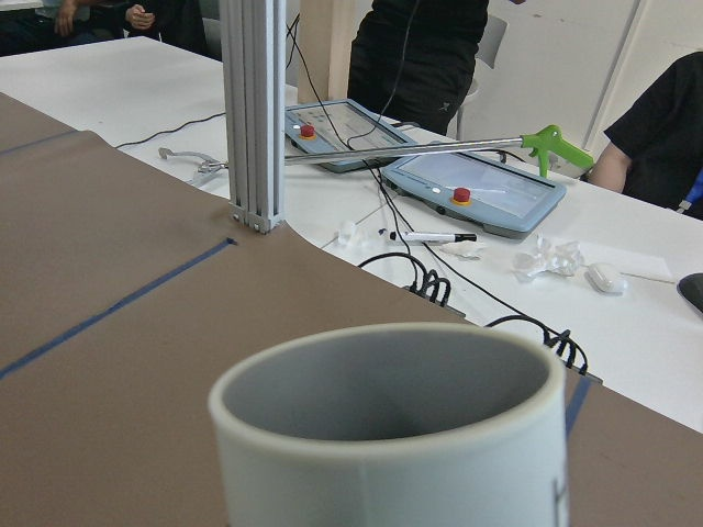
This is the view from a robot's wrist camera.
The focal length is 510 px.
Find the depth of the spot at column 515, row 62. In m, please. Tell me briefly.
Somewhere near 2.16m.

Length of the straight line joining the spot at column 662, row 118 and the spot at column 637, row 43, in m? Tell me briefly.
Just about 0.94m.

Find the depth of the spot at column 423, row 171. In m, please. Tell me briefly.
Looks like 0.97m.

Does the camera see the spot at column 637, row 43 at a greater distance than the spot at column 662, row 118?
Yes.

Give me the depth of the spot at column 148, row 69. In m, please. Answer in a sentence.
I'd say 1.41m.

